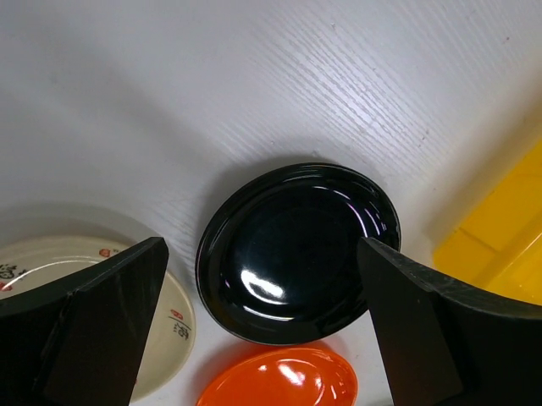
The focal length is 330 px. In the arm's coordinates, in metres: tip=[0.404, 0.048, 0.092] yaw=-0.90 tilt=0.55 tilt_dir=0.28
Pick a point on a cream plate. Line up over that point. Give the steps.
Cream plate: at (30, 262)
Where the gripper would land: (241, 198)
Error right in the picture ≈ -0.131 m
Error up in the picture ≈ -0.035 m
Picture right, in the arm's axes = (cos(yaw), sin(yaw)) = (cos(-0.90), sin(-0.90)) = (0.622, -0.783)
Picture up, in the arm's axes = (-sin(yaw), cos(yaw)) = (0.783, 0.622)
Move = error right × picture right + error up × picture up = -0.131 × (0.622, -0.783) + (-0.035) × (0.783, 0.622) = (-0.109, 0.081) m
Goal = tip + move = (0.404, 0.048) + (-0.109, 0.081) = (0.295, 0.129) m
Distance to move = √((-0.109)² + 0.081²) = 0.136 m
Already lined up (within 0.02 m)? 0.136 ≥ 0.02, so no
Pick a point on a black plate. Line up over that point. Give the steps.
Black plate: at (279, 281)
Where the gripper would land: (241, 198)
Error right in the picture ≈ 0.028 m
Error up in the picture ≈ -0.074 m
Picture right, in the arm's axes = (cos(yaw), sin(yaw)) = (cos(-0.90), sin(-0.90)) = (0.622, -0.783)
Picture up, in the arm's axes = (-sin(yaw), cos(yaw)) = (0.783, 0.622)
Move = error right × picture right + error up × picture up = 0.028 × (0.622, -0.783) + (-0.074) × (0.783, 0.622) = (-0.041, -0.068) m
Goal = tip + move = (0.404, 0.048) + (-0.041, -0.068) = (0.363, -0.020) m
Distance to move = √((-0.041)² + (-0.068)²) = 0.079 m
Already lined up (within 0.02 m)? 0.079 ≥ 0.02, so no
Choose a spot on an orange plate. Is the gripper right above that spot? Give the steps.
Orange plate: at (300, 376)
Where the gripper would land: (241, 198)
Error right in the picture ≈ 0.048 m
Error up in the picture ≈ -0.185 m
Picture right, in the arm's axes = (cos(yaw), sin(yaw)) = (cos(-0.90), sin(-0.90)) = (0.622, -0.783)
Picture up, in the arm's axes = (-sin(yaw), cos(yaw)) = (0.783, 0.622)
Move = error right × picture right + error up × picture up = 0.048 × (0.622, -0.783) + (-0.185) × (0.783, 0.622) = (-0.115, -0.153) m
Goal = tip + move = (0.404, 0.048) + (-0.115, -0.153) = (0.289, -0.105) m
Distance to move = √((-0.115)² + (-0.153)²) = 0.191 m
Lined up (within 0.02 m)? 0.191 ≥ 0.02, so no
